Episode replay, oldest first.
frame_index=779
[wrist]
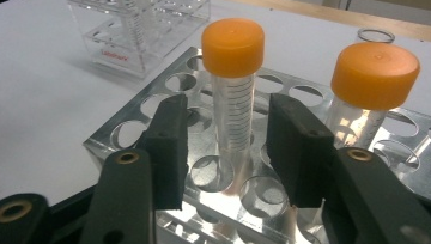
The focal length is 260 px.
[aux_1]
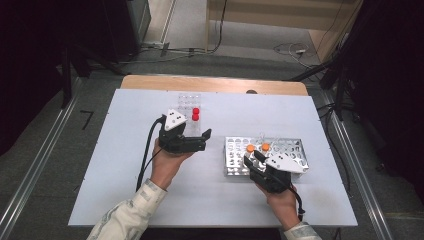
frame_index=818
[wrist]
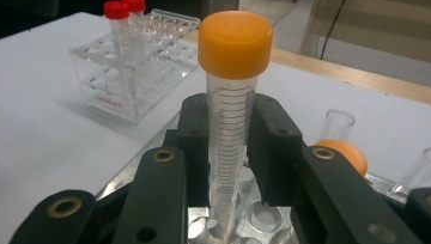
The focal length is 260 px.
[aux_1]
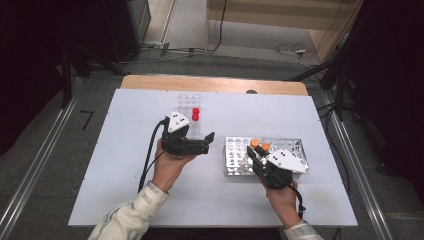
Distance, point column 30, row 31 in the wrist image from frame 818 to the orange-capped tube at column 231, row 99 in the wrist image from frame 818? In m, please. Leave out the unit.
0.543
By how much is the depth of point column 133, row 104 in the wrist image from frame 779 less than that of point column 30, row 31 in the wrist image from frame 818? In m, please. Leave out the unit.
0.321
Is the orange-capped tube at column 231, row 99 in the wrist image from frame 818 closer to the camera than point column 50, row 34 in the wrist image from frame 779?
Yes
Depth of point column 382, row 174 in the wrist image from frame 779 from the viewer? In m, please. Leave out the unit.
0.066
